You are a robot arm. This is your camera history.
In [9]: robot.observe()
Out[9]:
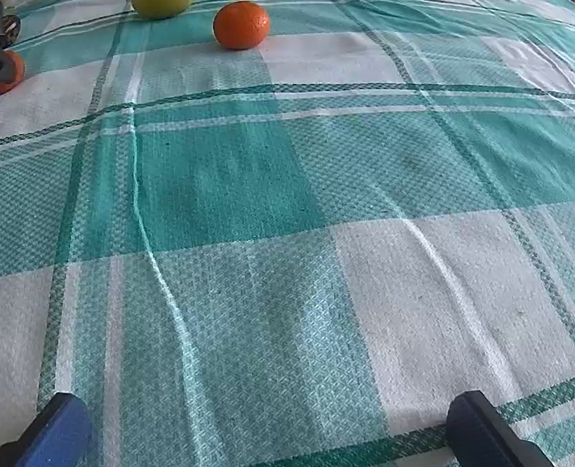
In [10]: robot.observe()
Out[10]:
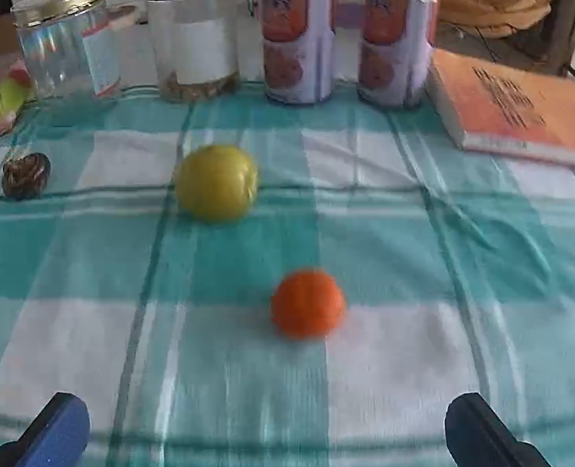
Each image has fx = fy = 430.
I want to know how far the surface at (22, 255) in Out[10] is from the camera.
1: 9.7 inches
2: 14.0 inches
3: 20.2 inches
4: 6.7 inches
1
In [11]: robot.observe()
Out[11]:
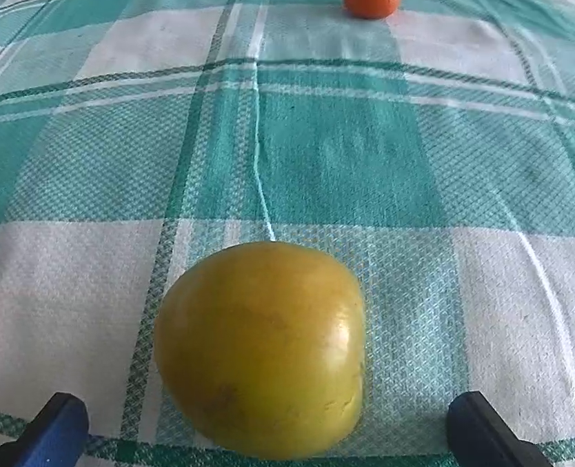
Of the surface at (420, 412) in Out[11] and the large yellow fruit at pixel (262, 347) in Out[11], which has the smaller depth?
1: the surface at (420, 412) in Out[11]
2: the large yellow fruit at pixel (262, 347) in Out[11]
2
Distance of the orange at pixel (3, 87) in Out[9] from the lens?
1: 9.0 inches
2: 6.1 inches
1
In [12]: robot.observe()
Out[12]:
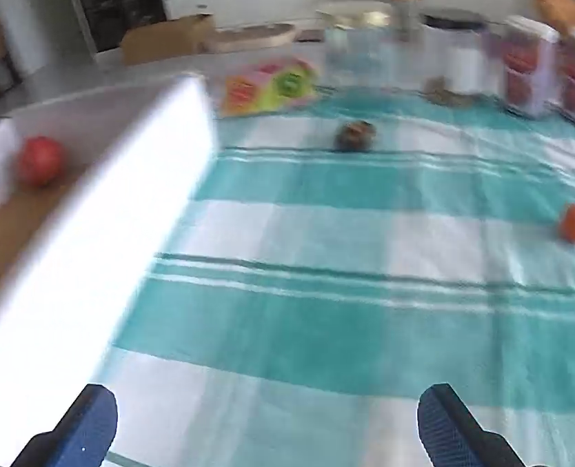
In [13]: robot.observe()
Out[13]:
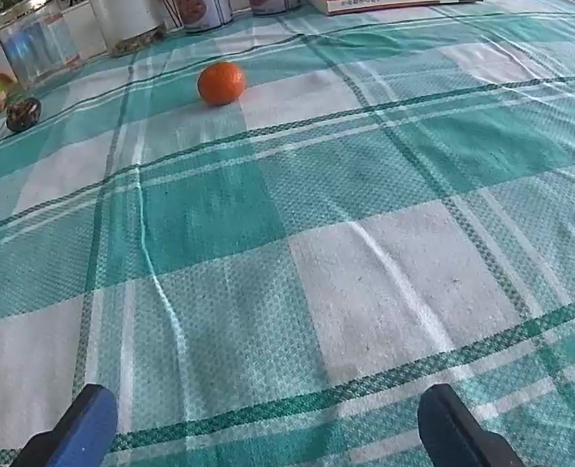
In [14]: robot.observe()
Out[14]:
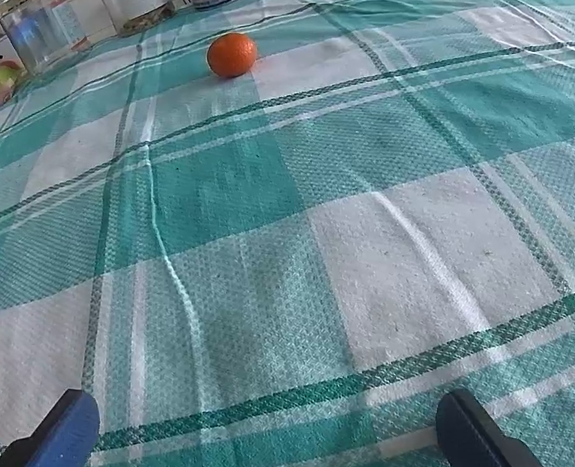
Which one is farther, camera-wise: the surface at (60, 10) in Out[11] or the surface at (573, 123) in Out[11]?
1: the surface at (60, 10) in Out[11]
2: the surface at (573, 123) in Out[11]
1
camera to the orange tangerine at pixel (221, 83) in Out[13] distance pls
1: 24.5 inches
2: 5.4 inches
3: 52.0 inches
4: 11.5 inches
4
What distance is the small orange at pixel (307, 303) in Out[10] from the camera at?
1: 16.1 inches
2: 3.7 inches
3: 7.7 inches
3
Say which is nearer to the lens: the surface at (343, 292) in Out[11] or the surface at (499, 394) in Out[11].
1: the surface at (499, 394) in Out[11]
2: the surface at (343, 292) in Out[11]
2
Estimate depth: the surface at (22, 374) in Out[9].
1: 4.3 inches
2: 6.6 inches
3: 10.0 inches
1
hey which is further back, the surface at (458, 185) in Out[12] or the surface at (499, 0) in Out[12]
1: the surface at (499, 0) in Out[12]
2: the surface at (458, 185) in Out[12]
1
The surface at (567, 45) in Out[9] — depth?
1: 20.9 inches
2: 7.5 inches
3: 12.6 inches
3
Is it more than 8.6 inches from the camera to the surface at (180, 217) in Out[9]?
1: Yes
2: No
2
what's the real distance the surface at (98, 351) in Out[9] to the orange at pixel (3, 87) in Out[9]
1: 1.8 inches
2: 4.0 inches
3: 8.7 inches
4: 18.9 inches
3
